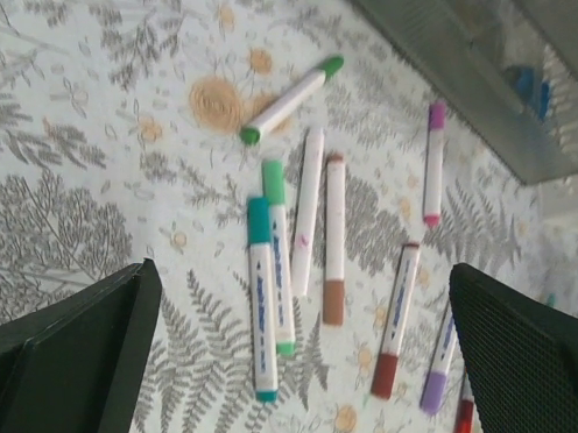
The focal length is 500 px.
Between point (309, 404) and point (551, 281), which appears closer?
point (309, 404)

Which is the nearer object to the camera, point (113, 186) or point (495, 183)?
point (113, 186)

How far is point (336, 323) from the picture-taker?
0.34m

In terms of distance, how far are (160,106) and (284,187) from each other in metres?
0.10

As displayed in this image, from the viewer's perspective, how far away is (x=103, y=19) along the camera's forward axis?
291 millimetres

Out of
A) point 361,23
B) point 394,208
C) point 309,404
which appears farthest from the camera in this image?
point 361,23

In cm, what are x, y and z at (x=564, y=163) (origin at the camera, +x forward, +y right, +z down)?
(39.0, 22.1, -4.3)

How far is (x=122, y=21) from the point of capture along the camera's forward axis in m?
0.30

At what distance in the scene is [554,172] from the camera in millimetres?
402

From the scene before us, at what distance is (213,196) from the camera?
30.8 cm

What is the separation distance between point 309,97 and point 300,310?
159 millimetres

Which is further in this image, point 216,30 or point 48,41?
point 216,30

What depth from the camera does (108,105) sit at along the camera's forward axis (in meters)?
0.28

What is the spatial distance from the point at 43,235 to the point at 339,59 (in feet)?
0.83

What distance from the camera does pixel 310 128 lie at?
1.209ft

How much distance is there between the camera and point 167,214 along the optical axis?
28.8 cm

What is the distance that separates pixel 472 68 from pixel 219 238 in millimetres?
213

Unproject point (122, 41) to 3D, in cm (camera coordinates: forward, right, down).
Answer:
(29.5, -9.7, -10.3)

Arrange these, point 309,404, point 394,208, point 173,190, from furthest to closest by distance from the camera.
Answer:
point 394,208
point 309,404
point 173,190

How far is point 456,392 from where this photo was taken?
0.40 meters

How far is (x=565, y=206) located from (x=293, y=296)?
36.6 centimetres

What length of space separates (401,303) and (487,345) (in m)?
0.27

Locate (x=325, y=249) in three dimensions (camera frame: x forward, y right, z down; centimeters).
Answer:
(35.0, 2.6, 2.3)
